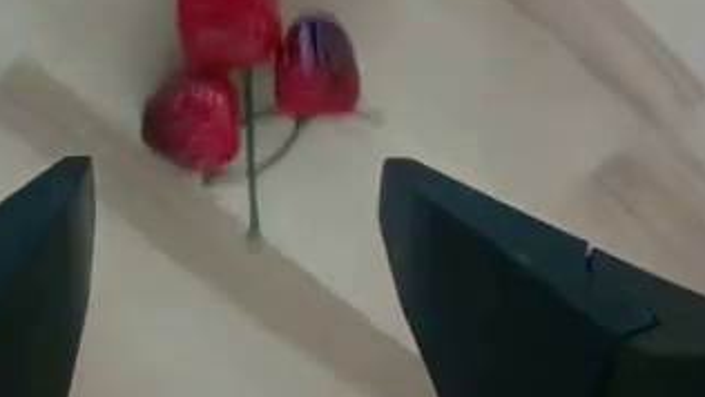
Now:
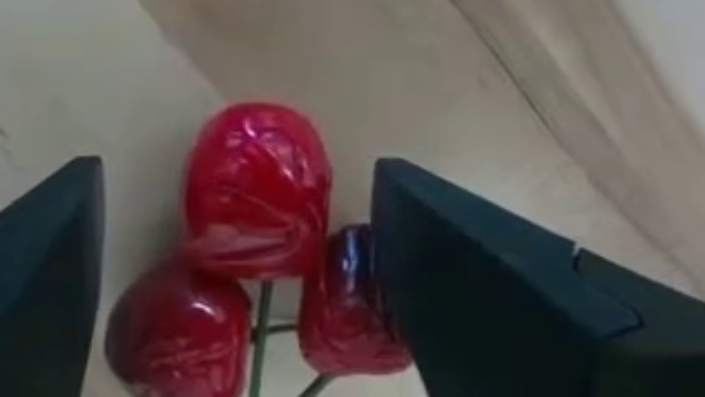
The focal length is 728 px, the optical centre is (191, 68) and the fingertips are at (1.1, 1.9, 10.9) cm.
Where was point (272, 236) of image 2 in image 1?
[245, 35]
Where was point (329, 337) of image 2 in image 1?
[298, 90]
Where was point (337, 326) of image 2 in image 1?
[303, 81]
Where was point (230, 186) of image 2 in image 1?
[204, 0]
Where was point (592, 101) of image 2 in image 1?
out of view
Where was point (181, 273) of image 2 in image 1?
[185, 71]
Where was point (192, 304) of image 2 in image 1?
[197, 91]
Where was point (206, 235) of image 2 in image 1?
[197, 40]
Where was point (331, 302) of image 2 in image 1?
[295, 68]
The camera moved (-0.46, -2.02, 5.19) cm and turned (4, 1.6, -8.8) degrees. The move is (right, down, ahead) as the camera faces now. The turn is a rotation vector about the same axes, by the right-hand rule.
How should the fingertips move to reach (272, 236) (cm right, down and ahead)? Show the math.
Same point in image 1: (245, 35)
Lens distortion: small
Corrected for the turn = (245, 35) rotated by (-4, -1.6, 8.8) degrees = (225, 93)
Shift in y = 93 - 236 = -143 px
Pixels from centre = 93 - 68 = 25 px
Depth = (focal length * move down - pixels from centre * move ahead) / shift = (728 * (-2.02) - 25 * 5.19) / (-143) = (-1470.56 - 129.75) / (-143) = -1600.31 / (-143) = 11.2 cm
Right of the camera = (x - centre x) * depth / focal length = (272 - 191) * 11.2 / 728 = 1.2 cm
Down from the camera = (y - centre y) * depth / focal length = (236 - 68) * 11.2 / 728 = 2.6 cm
From the fingertips = (right, down, depth) - fingertips = (1.2, 2.6, 11.2) - (1.1, 1.9, 10.9) = (0.1, 0.7, 0.3) cm
Would the fingertips close on that exact spot? yes
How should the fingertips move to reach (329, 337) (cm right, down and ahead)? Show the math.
Same point in image 1: (298, 90)
Lens distortion: small
Corrected for the turn = (298, 90) rotated by (-4, -1.6, 8.8) degrees = (269, 155)
Shift in y = 155 - 337 = -182 px
Pixels from centre = 155 - 68 = 87 px
Depth = (focal length * move down - pixels from centre * move ahead) / shift = (728 * (-2.02) - 87 * 5.19) / (-182) = (-1470.56 - 451.53) / (-182) = -1922.09 / (-182) = 10.6 cm
Right of the camera = (x - centre x) * depth / focal length = (329 - 191) * 10.6 / 728 = 2.0 cm
Down from the camera = (y - centre y) * depth / focal length = (337 - 68) * 10.6 / 728 = 3.9 cm
From the fingertips = (right, down, depth) - fingertips = (2.0, 3.9, 10.6) - (1.1, 1.9, 10.9) = (0.9, 2.0, -0.3) cm
Would the fingertips close on that exact spot? maybe
